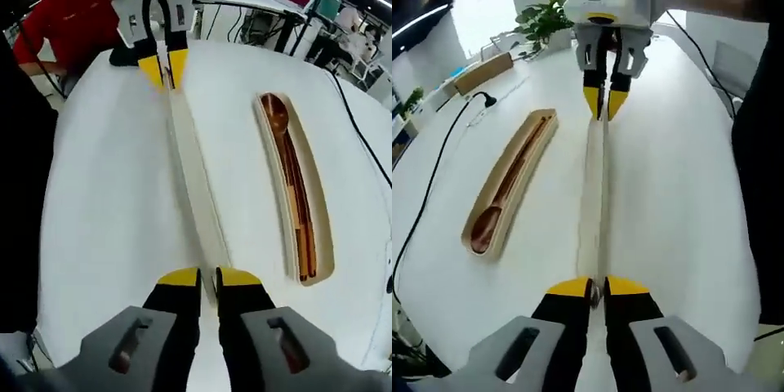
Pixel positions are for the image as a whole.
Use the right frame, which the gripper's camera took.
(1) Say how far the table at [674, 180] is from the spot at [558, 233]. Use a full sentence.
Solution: The real-world distance between the table at [674, 180] and the spot at [558, 233] is approximately 145 mm.
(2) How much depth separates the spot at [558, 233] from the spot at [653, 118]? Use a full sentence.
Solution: Subtracting the depth of the spot at [558, 233] from that of the spot at [653, 118] gives 80 mm.
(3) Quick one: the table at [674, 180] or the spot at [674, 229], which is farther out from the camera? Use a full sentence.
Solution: Measured from the camera, the farther of the spot at [674, 229] and the table at [674, 180] is the table at [674, 180].
